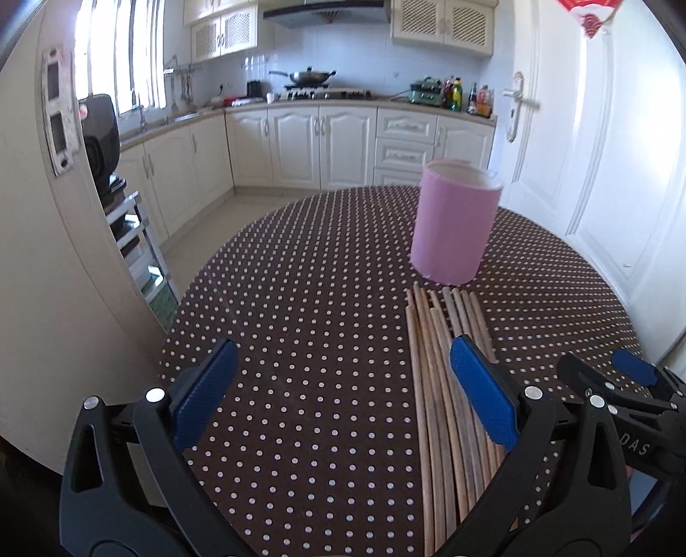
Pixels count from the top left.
Q1. What's the distance to the spot at (x=277, y=372) from the camera position? Tell me briefly.
A1. The spot at (x=277, y=372) sits 0.175 metres from the camera.

Q2. Which is more close to camera, the spot at (x=345, y=464) or the polka-dot table near (x=300, y=299)? Use a full sentence.
A2. Of the spot at (x=345, y=464) and the polka-dot table near (x=300, y=299), nearest the camera position is the spot at (x=345, y=464).

Q3. What distance separates the pink cylindrical holder near (x=450, y=222) from the camera? Use a full sentence.
A3. The distance between the lens and the pink cylindrical holder near (x=450, y=222) is 0.220 metres.

Q4. distance camera the spot at (x=544, y=130)
Use a full sentence.
A4. Along the camera's viewing axis, the spot at (x=544, y=130) is 0.491 metres out.

Q5. depth of the spot at (x=482, y=299)
Use a full sentence.
A5. As far as I can tell, the spot at (x=482, y=299) is 0.239 metres from the camera.

